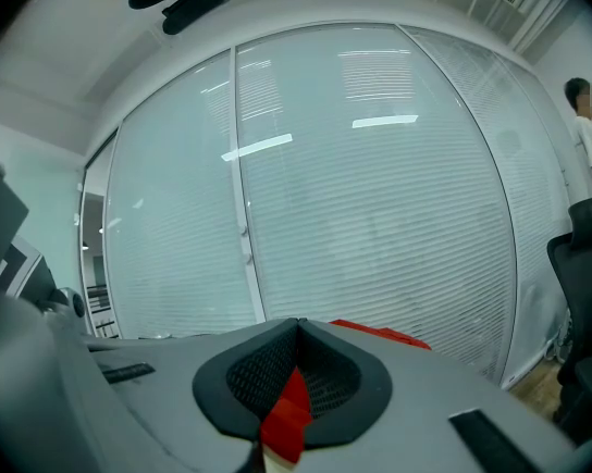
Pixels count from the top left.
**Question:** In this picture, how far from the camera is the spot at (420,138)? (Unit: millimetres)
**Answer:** 428 millimetres

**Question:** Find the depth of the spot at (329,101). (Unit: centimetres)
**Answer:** 49.2 centimetres

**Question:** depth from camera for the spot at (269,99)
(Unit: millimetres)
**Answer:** 535 millimetres

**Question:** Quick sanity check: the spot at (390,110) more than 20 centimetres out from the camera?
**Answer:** yes

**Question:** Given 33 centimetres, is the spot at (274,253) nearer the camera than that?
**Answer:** no

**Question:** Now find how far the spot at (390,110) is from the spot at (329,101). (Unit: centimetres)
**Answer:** 22.6 centimetres

